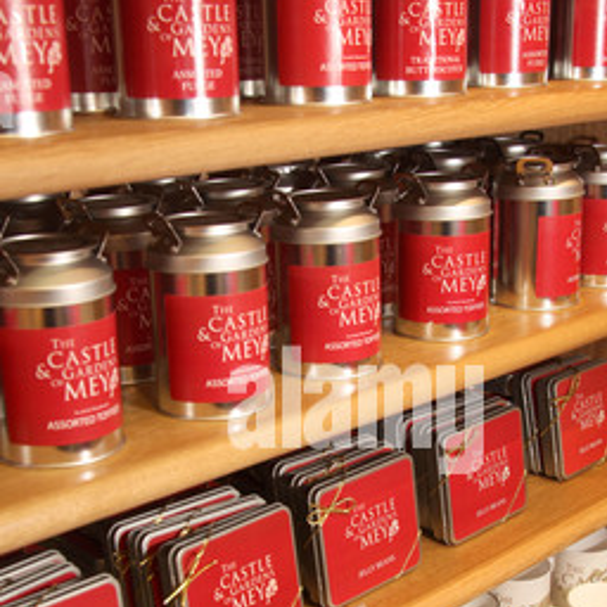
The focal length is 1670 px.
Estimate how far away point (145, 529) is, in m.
1.09
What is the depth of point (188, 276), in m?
1.02
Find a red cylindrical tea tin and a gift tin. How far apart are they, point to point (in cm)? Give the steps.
Red cylindrical tea tin: at (176, 10), depth ~ 97.7 cm
Gift tin: at (209, 318), depth ~ 102.7 cm
Gap across the image ~ 17.7 cm
Depth gap = 102.7 - 97.7 = 5.0 cm
Distance = sqrt(gap across the image**2 + depth gap**2) = sqrt(17.7**2 + 5.0**2) = 18.4 cm
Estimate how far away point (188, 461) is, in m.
1.01
